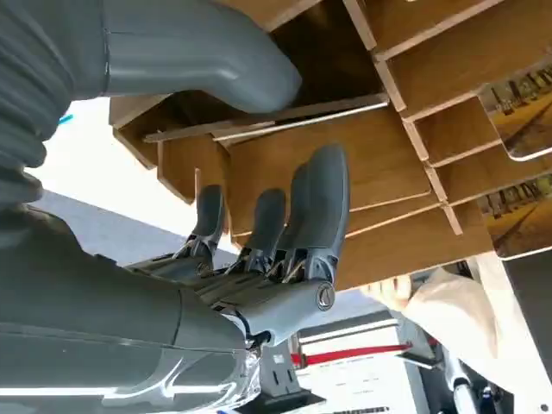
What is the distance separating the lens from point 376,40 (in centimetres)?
11.5

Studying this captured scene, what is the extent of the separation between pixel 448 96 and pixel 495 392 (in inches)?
78.90

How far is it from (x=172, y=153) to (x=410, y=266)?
126mm

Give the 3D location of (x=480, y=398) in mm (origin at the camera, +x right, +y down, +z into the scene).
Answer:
(945, 883, 1648)

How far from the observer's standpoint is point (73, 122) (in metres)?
0.25

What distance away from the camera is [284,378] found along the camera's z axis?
4.367 feet

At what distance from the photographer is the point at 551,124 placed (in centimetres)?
9.7

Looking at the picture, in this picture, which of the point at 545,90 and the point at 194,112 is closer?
the point at 545,90

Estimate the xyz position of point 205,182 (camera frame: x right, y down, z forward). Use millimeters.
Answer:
(-34, -12, 187)

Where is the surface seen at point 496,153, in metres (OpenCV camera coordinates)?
(0.093, -0.022, 0.152)

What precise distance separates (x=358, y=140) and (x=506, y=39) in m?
0.07

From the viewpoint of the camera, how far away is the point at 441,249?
0.580ft

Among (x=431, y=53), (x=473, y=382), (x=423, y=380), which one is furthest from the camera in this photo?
(x=423, y=380)

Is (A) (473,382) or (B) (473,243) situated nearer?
(B) (473,243)

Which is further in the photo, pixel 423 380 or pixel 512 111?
pixel 423 380

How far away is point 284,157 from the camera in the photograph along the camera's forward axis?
0.19 metres

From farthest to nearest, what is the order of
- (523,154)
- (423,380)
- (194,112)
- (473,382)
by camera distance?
(423,380) → (473,382) → (194,112) → (523,154)

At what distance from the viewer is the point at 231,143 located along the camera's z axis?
0.20m

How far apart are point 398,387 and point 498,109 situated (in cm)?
715.2

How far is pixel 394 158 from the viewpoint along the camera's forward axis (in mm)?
168

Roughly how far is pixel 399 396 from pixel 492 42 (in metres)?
7.16

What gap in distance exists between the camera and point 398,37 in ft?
0.37
